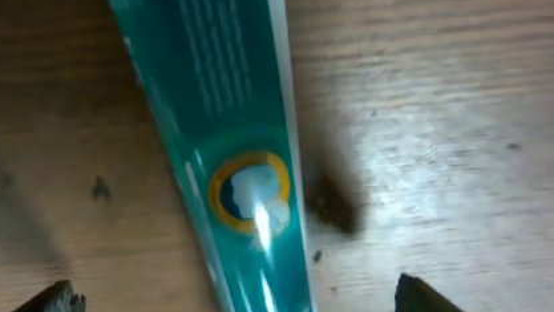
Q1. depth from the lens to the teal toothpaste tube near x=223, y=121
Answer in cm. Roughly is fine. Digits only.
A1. 7

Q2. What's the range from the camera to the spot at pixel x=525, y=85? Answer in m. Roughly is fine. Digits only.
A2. 0.10

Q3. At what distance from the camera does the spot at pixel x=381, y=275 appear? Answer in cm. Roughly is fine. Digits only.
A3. 12

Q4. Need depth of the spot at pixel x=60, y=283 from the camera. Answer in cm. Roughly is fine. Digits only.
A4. 8

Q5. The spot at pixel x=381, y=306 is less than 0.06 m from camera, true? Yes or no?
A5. no

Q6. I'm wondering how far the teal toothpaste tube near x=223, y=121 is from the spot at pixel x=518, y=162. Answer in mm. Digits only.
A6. 75

